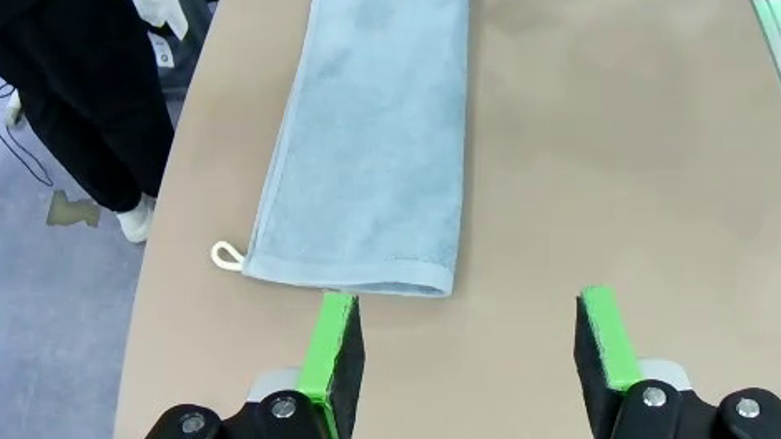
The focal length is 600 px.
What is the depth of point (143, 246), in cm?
140.4
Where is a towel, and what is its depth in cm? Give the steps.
Pixel: (373, 132)
Edge pixels: (286, 111), (466, 130)
Span in pixels = √((466 − 286)² + (130 − 111)²) = 181 px
True span ≈ 16.8 cm
Distance = focal length × true span / span in pixels = 600 × 16.8 / 181 = 55.7 cm
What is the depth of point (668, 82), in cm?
56.5
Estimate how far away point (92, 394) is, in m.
1.201
